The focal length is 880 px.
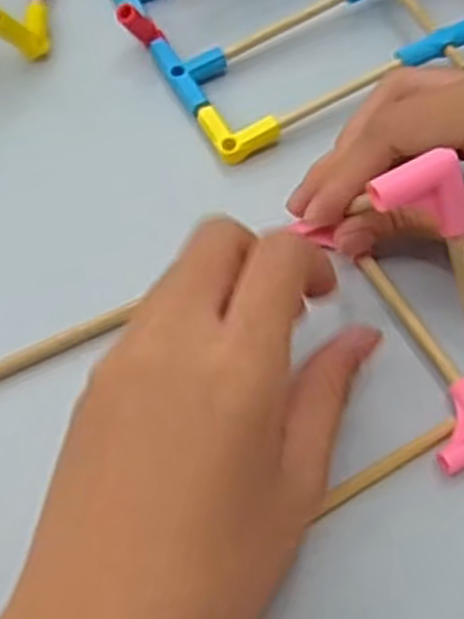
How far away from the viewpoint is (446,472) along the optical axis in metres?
0.281

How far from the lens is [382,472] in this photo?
11.26 inches

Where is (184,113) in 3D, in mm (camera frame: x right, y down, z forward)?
(-19, -80, 362)

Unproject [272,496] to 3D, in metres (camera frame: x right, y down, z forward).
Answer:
(0.011, 0.048, 0.229)

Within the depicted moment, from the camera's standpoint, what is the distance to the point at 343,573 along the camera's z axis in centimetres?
27.2

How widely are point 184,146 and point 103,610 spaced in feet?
0.659

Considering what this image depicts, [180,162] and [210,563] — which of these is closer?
[210,563]

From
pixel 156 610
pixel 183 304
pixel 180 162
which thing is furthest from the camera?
pixel 180 162

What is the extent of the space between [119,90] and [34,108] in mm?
36

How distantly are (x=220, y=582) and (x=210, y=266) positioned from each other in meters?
0.084

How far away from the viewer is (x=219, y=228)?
0.259 meters

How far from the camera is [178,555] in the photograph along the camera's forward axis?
21.2cm

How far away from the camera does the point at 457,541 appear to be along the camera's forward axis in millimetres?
275

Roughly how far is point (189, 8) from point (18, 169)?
0.345ft

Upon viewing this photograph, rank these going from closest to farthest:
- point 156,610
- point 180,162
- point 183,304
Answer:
point 156,610 < point 183,304 < point 180,162

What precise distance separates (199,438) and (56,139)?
0.196 meters

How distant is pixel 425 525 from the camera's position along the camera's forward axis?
0.278 m

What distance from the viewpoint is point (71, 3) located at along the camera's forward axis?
0.392 meters

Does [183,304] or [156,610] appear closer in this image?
[156,610]

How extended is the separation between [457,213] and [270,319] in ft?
0.192

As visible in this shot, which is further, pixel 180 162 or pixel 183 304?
pixel 180 162

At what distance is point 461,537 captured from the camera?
27.5 cm

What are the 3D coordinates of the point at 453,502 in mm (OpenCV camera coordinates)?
(71, 62, 281)
